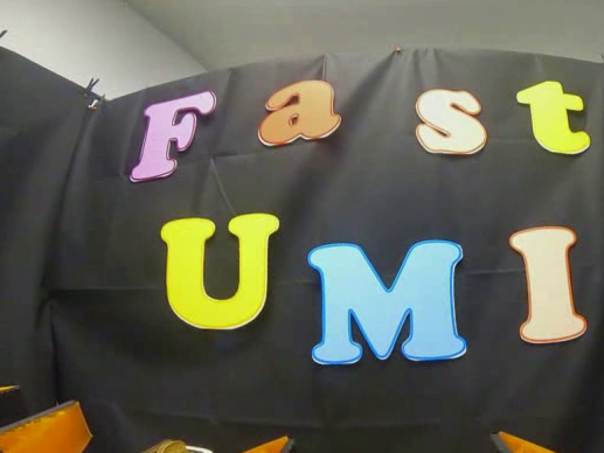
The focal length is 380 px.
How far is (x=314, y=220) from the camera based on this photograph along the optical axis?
0.891 metres

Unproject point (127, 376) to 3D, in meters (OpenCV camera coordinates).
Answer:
(-0.501, 0.426, 0.877)

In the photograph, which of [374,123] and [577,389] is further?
[374,123]

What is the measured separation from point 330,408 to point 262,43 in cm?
227.7

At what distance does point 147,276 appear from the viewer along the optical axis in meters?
0.946

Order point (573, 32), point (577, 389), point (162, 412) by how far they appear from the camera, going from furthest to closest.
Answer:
point (573, 32) → point (162, 412) → point (577, 389)

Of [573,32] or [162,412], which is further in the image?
[573,32]

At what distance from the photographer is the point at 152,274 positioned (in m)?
0.944

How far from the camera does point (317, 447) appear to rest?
2.353ft

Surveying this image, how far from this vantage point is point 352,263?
2.738ft

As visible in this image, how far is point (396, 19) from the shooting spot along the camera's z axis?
1765 mm

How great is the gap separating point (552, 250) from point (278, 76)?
3.086ft

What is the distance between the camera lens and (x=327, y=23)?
1.898 metres

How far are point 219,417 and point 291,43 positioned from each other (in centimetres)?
223.1

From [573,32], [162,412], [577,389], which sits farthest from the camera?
[573,32]

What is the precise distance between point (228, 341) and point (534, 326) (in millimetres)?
711

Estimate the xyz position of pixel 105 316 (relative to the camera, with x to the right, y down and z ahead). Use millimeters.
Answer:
(-573, 255, 940)

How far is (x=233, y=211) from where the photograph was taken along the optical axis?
3.090 ft

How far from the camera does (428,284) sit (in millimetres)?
780

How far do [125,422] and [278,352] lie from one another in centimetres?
54.2

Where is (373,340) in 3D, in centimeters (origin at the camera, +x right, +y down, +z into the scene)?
(14.9, 27.8, 76.6)

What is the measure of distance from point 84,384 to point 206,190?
715 mm

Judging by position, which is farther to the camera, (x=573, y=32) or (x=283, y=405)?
(x=573, y=32)
